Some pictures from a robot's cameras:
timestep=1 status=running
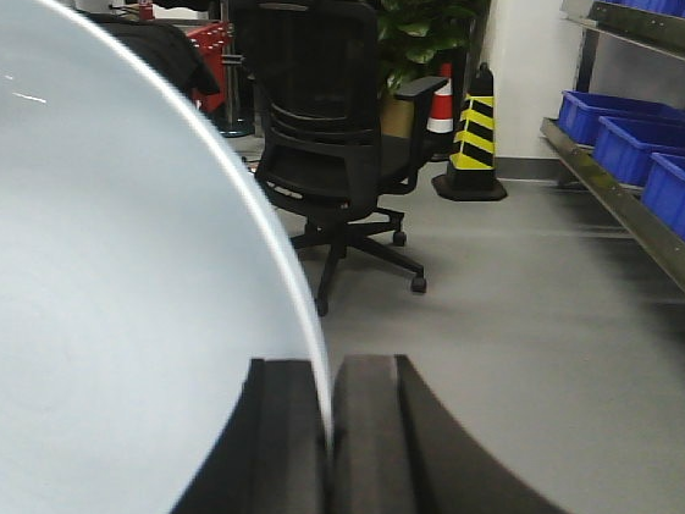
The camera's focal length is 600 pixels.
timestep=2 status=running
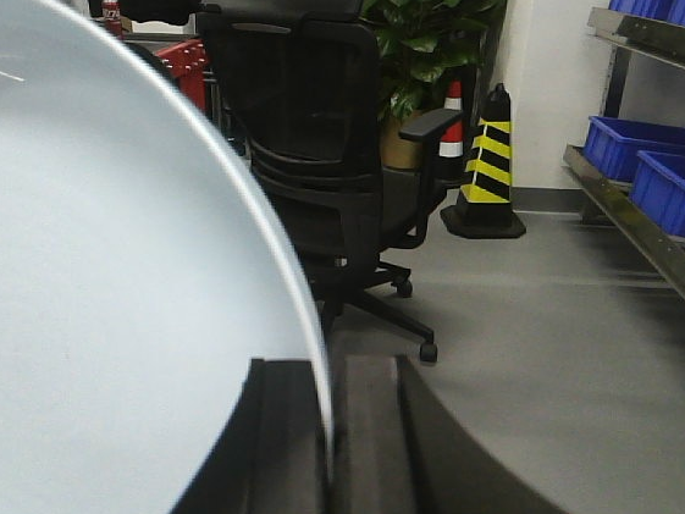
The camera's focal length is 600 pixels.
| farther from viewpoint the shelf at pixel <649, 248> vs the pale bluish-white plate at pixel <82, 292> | the shelf |
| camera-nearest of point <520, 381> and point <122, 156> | point <122, 156> |
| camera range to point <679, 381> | 1.75 m |
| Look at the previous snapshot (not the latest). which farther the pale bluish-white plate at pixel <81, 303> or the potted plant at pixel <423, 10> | the potted plant |
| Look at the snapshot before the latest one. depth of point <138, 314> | 0.17 m |
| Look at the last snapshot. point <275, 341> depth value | 0.15 m |
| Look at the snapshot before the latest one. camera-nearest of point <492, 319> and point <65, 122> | point <65, 122> |
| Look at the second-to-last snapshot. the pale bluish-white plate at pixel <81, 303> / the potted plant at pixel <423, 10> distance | 3.33 m |
